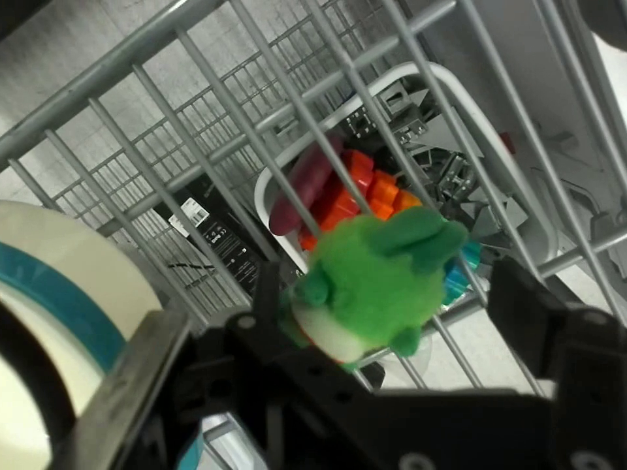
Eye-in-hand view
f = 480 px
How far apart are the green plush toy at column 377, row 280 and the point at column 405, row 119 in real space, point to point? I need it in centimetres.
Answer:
55 centimetres
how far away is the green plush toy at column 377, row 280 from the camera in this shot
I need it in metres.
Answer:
0.16 metres
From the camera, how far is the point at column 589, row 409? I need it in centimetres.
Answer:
8 centimetres
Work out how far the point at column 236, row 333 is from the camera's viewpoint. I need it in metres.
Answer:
0.11 metres
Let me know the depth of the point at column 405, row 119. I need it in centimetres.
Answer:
66 centimetres
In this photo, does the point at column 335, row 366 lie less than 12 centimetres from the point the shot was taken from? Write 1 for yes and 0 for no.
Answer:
1
